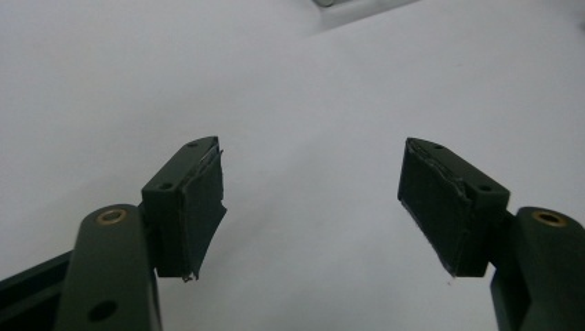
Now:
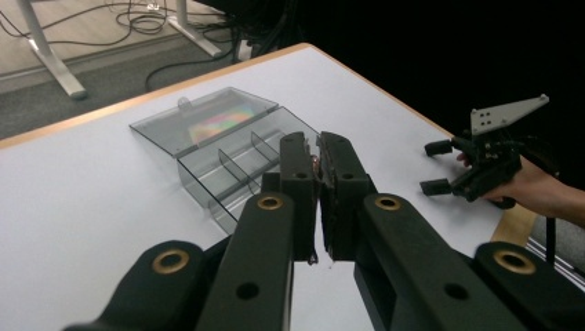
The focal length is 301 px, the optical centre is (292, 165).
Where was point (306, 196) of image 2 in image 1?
on the gripper
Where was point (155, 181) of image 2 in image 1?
out of view
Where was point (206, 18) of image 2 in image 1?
out of view
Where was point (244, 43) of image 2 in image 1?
out of view
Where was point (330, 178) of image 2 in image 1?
on the gripper
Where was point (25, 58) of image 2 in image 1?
out of view
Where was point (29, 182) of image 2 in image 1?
out of view
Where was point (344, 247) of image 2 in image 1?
on the gripper
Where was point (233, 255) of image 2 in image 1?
on the gripper
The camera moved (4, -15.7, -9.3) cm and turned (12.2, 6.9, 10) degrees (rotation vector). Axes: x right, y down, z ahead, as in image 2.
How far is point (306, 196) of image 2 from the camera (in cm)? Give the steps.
Same point in image 1: it moves with the camera, so can't triangulate
Estimated depth ≈ 8.5 cm
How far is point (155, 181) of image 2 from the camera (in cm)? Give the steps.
Same point in image 1: out of view, so can't triangulate
Estimated depth ≈ 37.6 cm
